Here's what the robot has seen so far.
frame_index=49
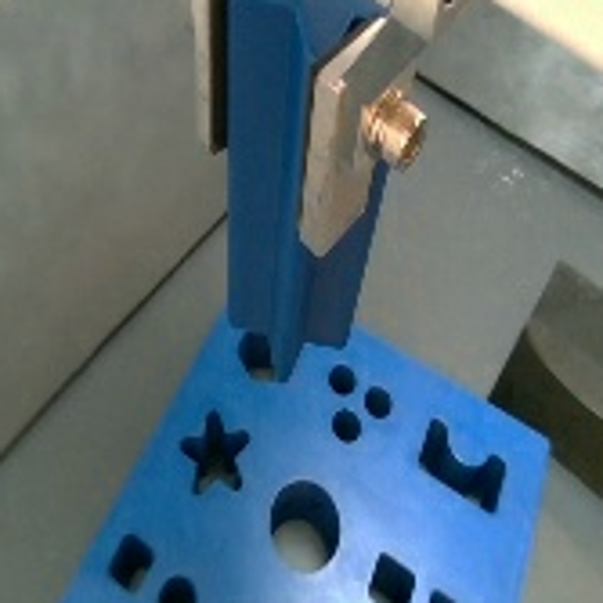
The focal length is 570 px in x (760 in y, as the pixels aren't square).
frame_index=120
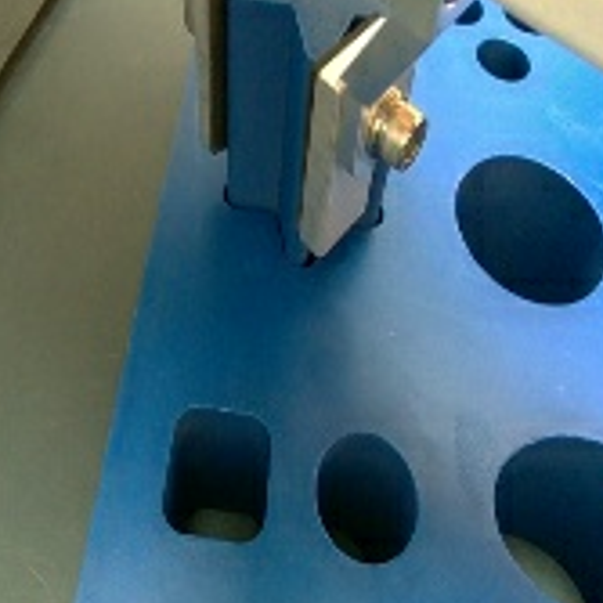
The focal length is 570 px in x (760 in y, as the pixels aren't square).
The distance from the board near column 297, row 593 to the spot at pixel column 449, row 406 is 5 centimetres.
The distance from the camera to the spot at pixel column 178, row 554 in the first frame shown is 33 centimetres.
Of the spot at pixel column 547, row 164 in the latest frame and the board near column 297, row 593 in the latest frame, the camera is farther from the spot at pixel column 547, row 164 in the latest frame.
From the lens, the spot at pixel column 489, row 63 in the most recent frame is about 22 centimetres away.
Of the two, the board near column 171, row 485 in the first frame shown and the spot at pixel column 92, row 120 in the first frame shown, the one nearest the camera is the board near column 171, row 485 in the first frame shown.
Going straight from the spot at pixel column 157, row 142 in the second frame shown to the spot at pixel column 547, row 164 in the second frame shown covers 15 centimetres.
